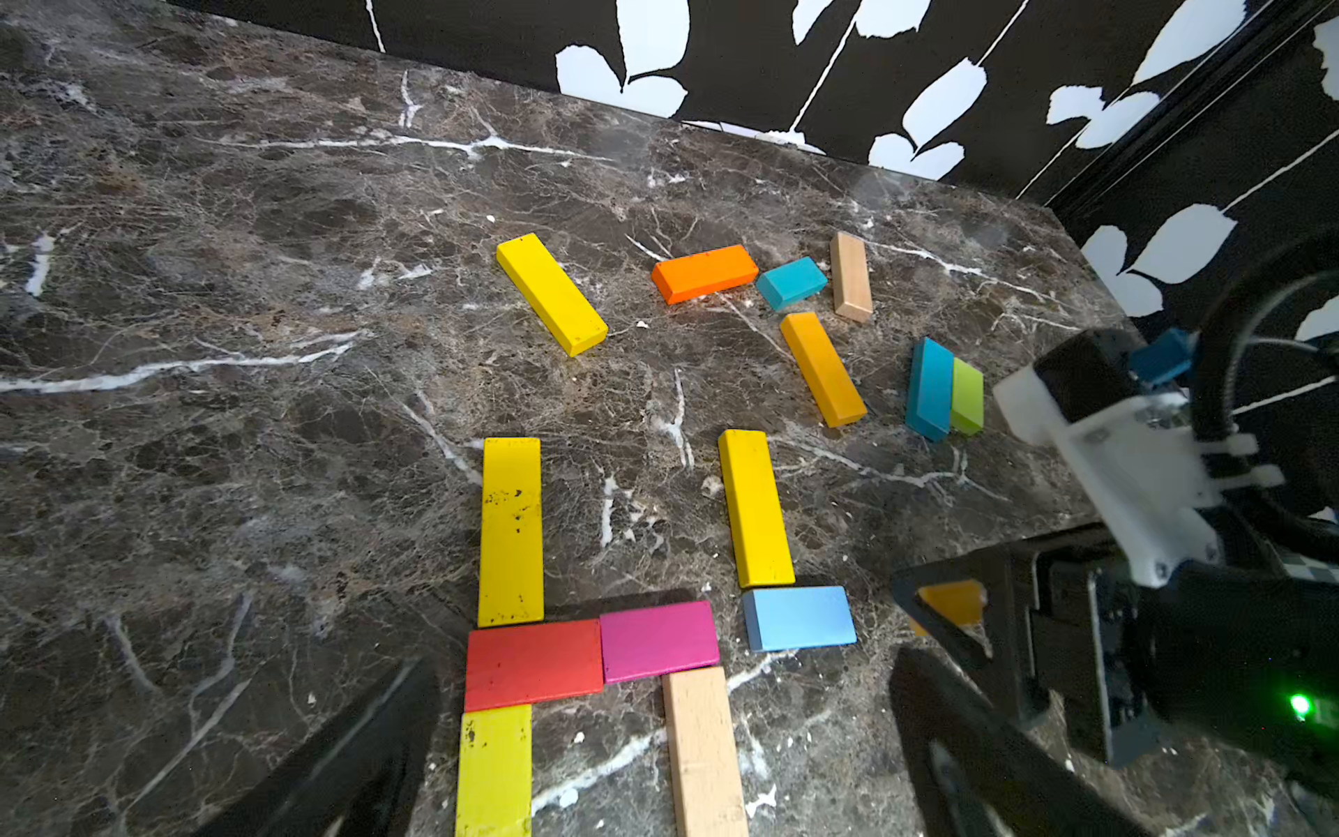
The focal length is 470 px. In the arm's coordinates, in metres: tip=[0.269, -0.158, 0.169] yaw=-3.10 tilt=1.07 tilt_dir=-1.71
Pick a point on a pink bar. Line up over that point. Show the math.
Pink bar: pixel (658, 642)
Going straight down, the gripper lands at: (561, 703)
Error right in the image ≈ 0.045 m
Error up in the image ≈ 0.025 m
Image right, in the arm's axes = (cos(yaw), sin(yaw)) = (cos(-3.10), sin(-3.10)) = (-0.999, -0.042)
Image up, in the arm's axes = (-sin(yaw), cos(yaw)) = (0.042, -0.999)
Move = error right × image right + error up × image up = 0.045 × (-0.999, -0.042) + 0.025 × (0.042, -0.999) = (-0.044, -0.027) m
New position = tip + move = (0.269, -0.158) + (-0.044, -0.027) = (0.225, -0.185) m
Length of the move = √((-0.044)² + (-0.027)²) = 0.052 m
Lined up already (within 0.02 m)? 0.052 ≥ 0.02, so no
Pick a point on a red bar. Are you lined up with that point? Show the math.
Red bar: pixel (533, 663)
Going straight down, the gripper lands at: (561, 703)
Error right in the image ≈ -0.014 m
Error up in the image ≈ 0.015 m
Image right, in the arm's axes = (cos(yaw), sin(yaw)) = (cos(-3.10), sin(-3.10)) = (-0.999, -0.042)
Image up, in the arm's axes = (-sin(yaw), cos(yaw)) = (0.042, -0.999)
Move = error right × image right + error up × image up = -0.014 × (-0.999, -0.042) + 0.015 × (0.042, -0.999) = (0.015, -0.014) m
New position = tip + move = (0.269, -0.158) + (0.015, -0.014) = (0.284, -0.172) m
Length of the move = √(0.015² + (-0.014)²) = 0.021 m
Lined up (within 0.02 m)? 0.021 ≥ 0.02, so no
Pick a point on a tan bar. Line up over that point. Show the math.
Tan bar: pixel (704, 752)
Going straight down, the gripper lands at: (561, 703)
Error right in the image ≈ 0.067 m
Error up in the image ≈ -0.018 m
Image right, in the arm's axes = (cos(yaw), sin(yaw)) = (cos(-3.10), sin(-3.10)) = (-0.999, -0.042)
Image up, in the arm's axes = (-sin(yaw), cos(yaw)) = (0.042, -0.999)
Move = error right × image right + error up × image up = 0.067 × (-0.999, -0.042) + (-0.018) × (0.042, -0.999) = (-0.068, 0.015) m
New position = tip + move = (0.269, -0.158) + (-0.068, 0.015) = (0.201, -0.143) m
Length of the move = √((-0.068)² + 0.015²) = 0.070 m
Lined up already (within 0.02 m)? 0.070 ≥ 0.02, so no
